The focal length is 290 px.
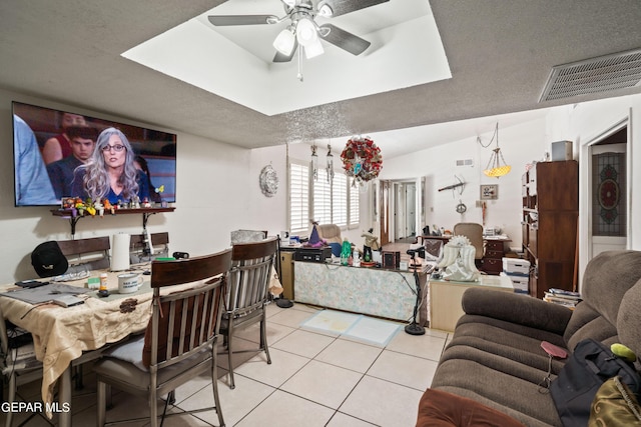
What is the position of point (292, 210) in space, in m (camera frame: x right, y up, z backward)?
(-0.51, 0.06, -5.30)

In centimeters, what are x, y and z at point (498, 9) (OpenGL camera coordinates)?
(86, 98, -139)

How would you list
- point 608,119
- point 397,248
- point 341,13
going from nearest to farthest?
point 341,13 → point 608,119 → point 397,248

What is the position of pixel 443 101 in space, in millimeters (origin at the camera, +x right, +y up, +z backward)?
(1104, 1009, -2596)

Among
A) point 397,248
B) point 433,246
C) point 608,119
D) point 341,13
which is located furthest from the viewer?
point 397,248

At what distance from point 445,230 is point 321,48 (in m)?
5.88

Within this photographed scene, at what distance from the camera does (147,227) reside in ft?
10.5

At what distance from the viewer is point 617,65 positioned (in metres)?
1.83

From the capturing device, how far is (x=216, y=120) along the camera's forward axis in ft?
10.0

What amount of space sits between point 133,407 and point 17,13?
93.3 inches

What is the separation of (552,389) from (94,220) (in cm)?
356

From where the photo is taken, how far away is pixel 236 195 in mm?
4262

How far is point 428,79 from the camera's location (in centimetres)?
219

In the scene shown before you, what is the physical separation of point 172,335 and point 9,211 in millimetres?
1900

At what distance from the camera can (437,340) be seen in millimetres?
2879

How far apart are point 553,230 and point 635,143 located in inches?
68.5

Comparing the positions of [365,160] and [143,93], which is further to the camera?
[365,160]

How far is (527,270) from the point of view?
14.2 ft

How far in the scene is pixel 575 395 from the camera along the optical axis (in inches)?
44.6

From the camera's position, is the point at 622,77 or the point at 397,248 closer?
the point at 622,77

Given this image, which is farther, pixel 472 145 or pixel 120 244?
pixel 472 145

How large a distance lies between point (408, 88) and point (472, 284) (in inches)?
79.5

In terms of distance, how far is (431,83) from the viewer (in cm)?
221
